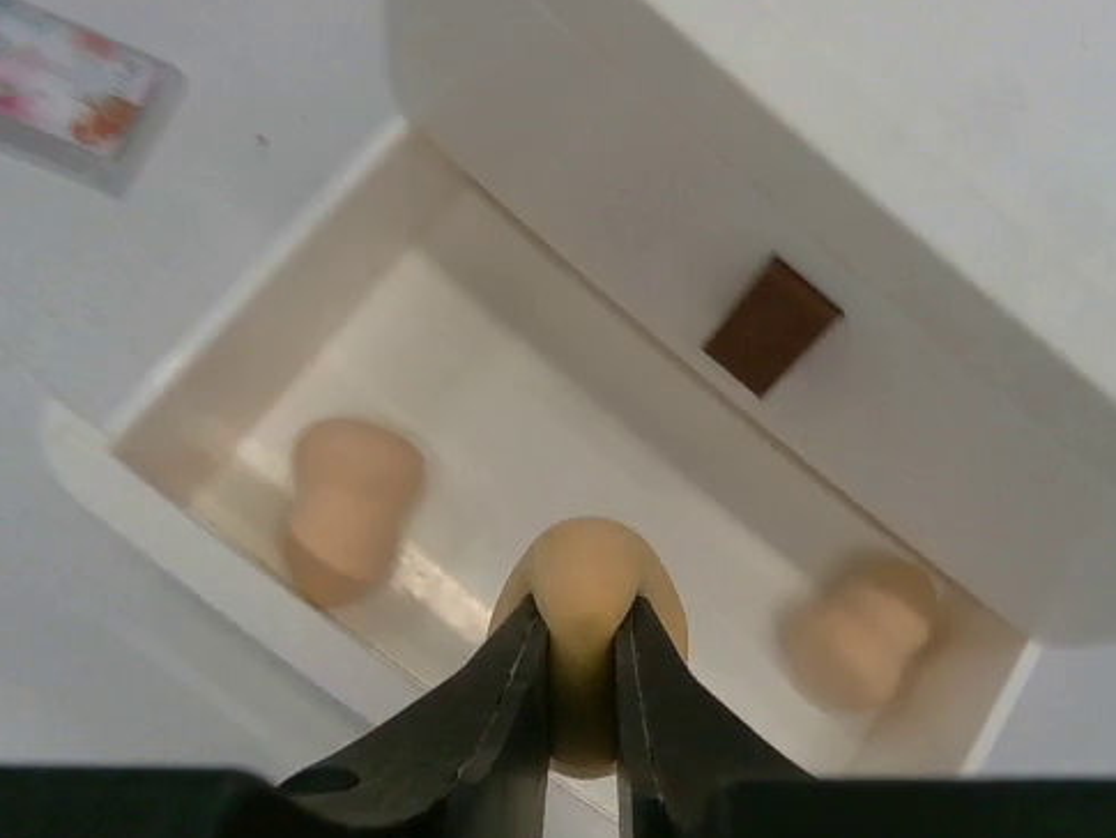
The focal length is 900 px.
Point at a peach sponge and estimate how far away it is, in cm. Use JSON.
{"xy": [585, 576], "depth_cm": 13.3}
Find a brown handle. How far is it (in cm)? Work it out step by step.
Position in the image: (774, 325)
Edge pixels: (737, 300), (801, 355)
Apparent size = sqrt((801 - 737)^2 + (355 - 300)^2) = 84 px
True size ≈ 2.0 cm
Distance = focal length * true size / apparent size = 900 * 2.0 / 84 = 21.4 cm
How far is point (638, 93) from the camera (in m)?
0.180
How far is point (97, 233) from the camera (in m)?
0.376
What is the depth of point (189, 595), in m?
0.352
